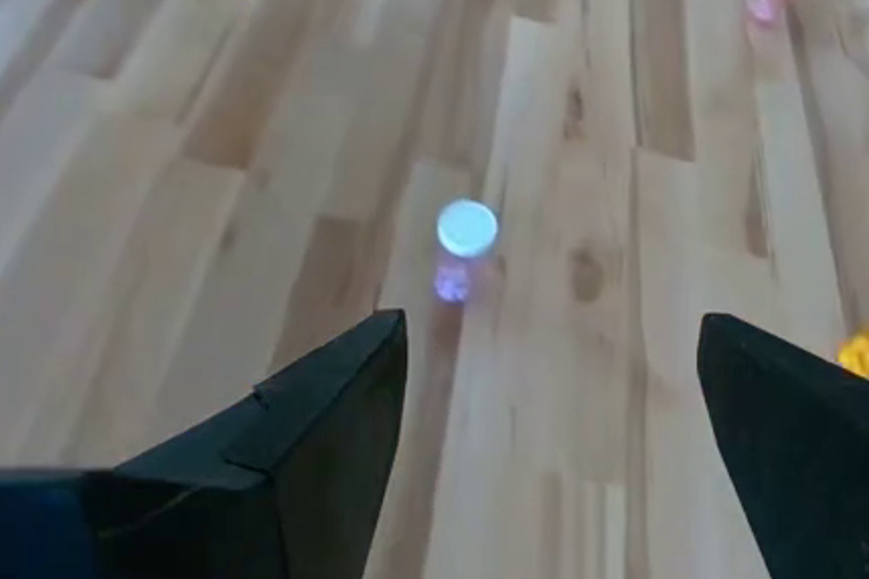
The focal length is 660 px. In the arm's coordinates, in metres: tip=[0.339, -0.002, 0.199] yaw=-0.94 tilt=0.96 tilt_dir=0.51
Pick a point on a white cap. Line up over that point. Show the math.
White cap: at (468, 223)
Where the gripper would land: (446, 549)
Gap right in the image ≈ -0.003 m
Gap up in the image ≈ 0.127 m
Image right, in the arm's axes = (cos(yaw), sin(yaw)) = (cos(-0.94), sin(-0.94)) = (0.590, -0.808)
Image up, in the arm's axes = (-sin(yaw), cos(yaw)) = (0.808, 0.590)
Move = gap right × image right + gap up × image up = -0.003 × (0.590, -0.808) + 0.127 × (0.808, 0.590) = (0.101, 0.077) m
Goal = tip + move = (0.339, -0.002) + (0.101, 0.077) = (0.440, 0.075) m
Length of the move = √(0.101² + 0.077²) = 0.127 m
Already lined up (within 0.02 m)? 0.127 ≥ 0.02, so no
